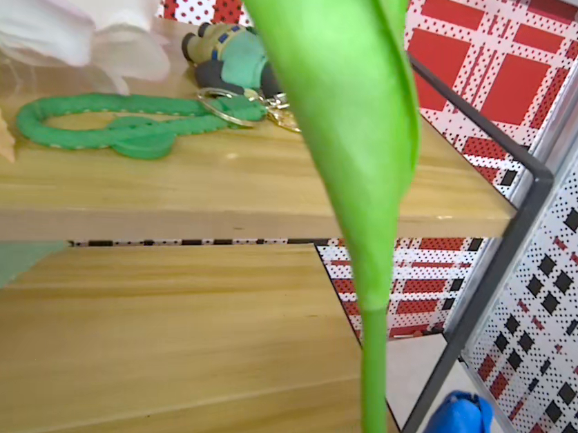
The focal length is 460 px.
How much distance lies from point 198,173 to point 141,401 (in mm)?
175

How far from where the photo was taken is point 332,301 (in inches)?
15.62

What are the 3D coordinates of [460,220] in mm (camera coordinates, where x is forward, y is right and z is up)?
(200, 78, -2)

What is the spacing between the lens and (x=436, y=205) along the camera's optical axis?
0.664ft

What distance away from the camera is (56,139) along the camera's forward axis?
0.165 m

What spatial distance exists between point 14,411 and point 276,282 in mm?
188

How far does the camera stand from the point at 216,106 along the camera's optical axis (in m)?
0.207

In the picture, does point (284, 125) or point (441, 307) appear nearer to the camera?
point (284, 125)

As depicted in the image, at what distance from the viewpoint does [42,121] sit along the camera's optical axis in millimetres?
176

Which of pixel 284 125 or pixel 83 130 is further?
pixel 284 125

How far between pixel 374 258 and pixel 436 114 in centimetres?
44.2

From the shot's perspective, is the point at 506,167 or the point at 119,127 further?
the point at 506,167

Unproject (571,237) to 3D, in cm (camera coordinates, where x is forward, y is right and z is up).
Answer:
(52.4, 35.0, -2.5)

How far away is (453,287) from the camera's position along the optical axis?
0.660 metres

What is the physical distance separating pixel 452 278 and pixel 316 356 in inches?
14.56

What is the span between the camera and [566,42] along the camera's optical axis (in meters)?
0.462

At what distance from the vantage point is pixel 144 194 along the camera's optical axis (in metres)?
0.160

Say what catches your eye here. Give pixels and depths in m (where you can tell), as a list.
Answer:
- wooden shelf (63,338): 0.321 m
- green stem (376,383)
